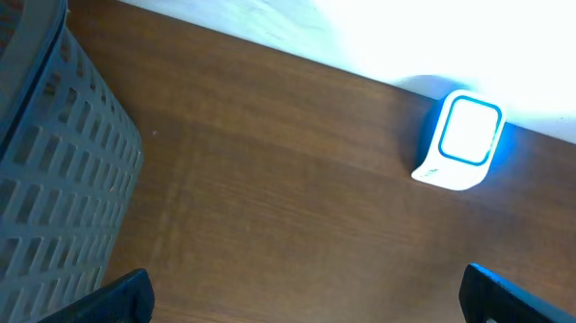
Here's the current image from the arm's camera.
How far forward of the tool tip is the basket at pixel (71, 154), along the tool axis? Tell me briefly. 6.4 in or so.
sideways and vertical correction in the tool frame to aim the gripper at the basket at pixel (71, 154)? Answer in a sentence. Go 7.6 in to the left and 0.9 in down.
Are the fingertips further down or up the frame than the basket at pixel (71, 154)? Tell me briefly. In the frame, the fingertips appear further down.
